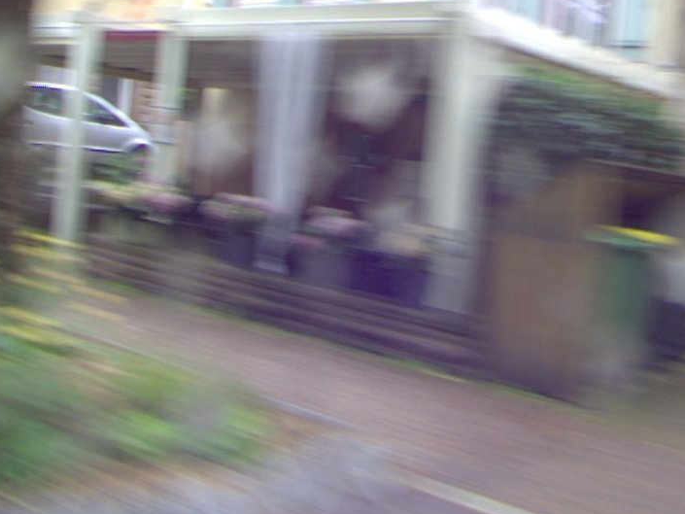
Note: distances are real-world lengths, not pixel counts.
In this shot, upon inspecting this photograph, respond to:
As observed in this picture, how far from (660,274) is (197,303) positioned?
3.69 m

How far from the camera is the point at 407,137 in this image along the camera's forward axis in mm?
12040

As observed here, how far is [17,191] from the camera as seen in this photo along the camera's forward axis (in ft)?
15.1

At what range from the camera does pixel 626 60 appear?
34.4ft

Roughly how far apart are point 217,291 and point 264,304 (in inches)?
20.0

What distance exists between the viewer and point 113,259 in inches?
340

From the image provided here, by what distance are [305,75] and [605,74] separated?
2753 millimetres

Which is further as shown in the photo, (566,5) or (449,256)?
(566,5)

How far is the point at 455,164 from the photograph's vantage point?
701cm

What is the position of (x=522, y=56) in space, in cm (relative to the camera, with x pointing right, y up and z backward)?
(145, 155, -754)

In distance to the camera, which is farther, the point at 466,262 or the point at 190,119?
the point at 190,119

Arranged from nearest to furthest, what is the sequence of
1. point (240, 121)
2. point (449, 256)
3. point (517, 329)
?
1. point (517, 329)
2. point (449, 256)
3. point (240, 121)

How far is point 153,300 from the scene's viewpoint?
27.0 ft

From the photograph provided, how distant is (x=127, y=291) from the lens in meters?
8.38

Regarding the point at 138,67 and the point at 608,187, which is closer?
the point at 608,187

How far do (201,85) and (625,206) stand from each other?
8741 millimetres

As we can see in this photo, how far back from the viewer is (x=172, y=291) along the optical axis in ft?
27.0

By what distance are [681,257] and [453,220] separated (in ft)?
6.35

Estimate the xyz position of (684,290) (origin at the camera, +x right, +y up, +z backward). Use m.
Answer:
(2.76, -0.26, -7.56)

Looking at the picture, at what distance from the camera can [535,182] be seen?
7064 mm

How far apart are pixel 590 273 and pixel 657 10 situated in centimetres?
542

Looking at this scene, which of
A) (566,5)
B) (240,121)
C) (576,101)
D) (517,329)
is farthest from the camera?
(240,121)

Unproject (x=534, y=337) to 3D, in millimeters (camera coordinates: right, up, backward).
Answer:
(1272, -511, -6274)
